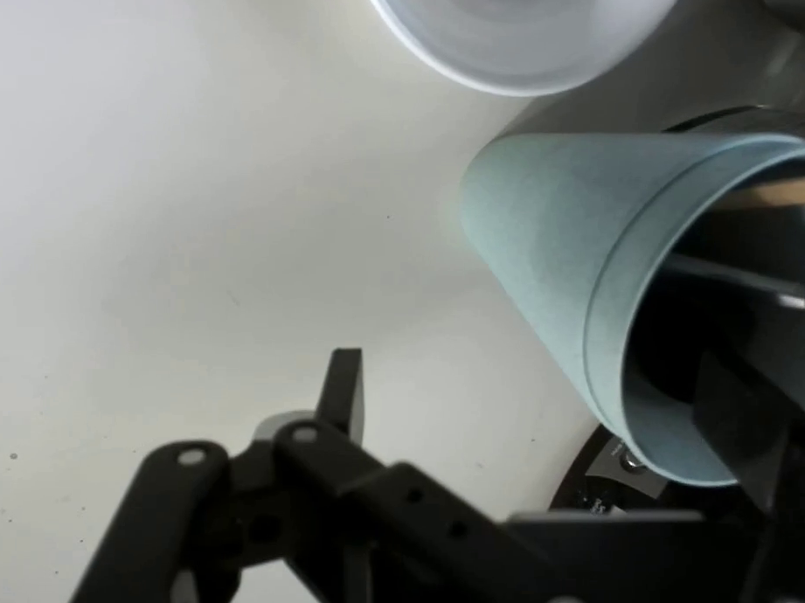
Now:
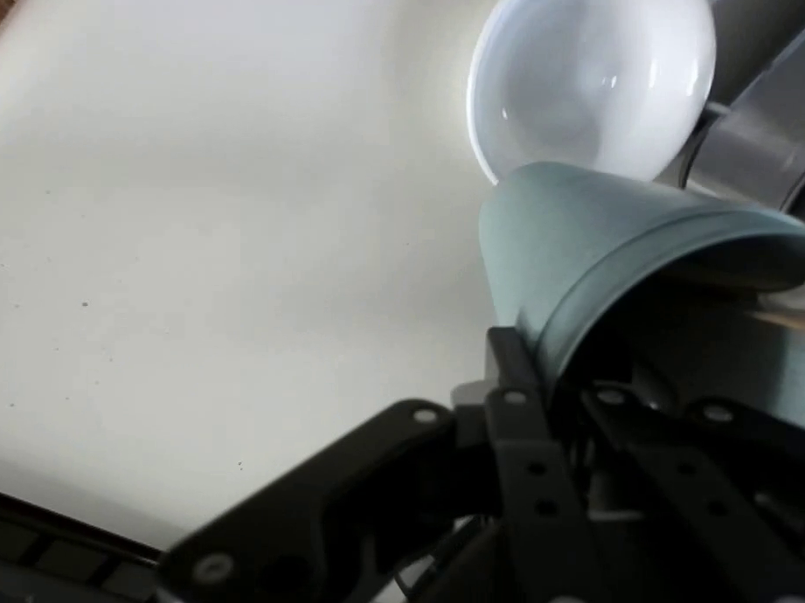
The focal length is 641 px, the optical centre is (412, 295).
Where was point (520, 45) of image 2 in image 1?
out of view
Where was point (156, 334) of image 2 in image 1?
[122, 457]
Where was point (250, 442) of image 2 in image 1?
hidden
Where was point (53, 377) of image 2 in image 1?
[27, 555]
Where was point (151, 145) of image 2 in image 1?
out of view
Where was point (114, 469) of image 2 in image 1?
out of view
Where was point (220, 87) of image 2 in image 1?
[29, 109]
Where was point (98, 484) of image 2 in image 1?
out of view
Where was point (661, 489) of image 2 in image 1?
on the gripper
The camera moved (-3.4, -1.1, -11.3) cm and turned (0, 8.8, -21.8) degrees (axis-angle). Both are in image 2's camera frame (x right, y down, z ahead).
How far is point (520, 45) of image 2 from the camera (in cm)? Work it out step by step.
In image 1: out of view, so can't triangulate
Depth by eye ≈ 32.6 cm
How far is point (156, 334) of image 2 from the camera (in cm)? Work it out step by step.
In image 1: (122, 457)
Lens distortion: small
With the camera's turn undone = (122, 457) rotated by (0, -8.8, 21.8) degrees = (-49, 322)
Shift in x = -49 − 156 = -205 px
Pixels from centre = -49 − 412 = -461 px
Depth = (focal length × move right − pixels from centre × move ahead) ÷ shift = (641 × (-3.4) − (-461) × (-11.3)) ÷ (-205) = (-2179.4 − 5209.3) ÷ (-205) = -7388.7 ÷ (-205) = 36.0 cm
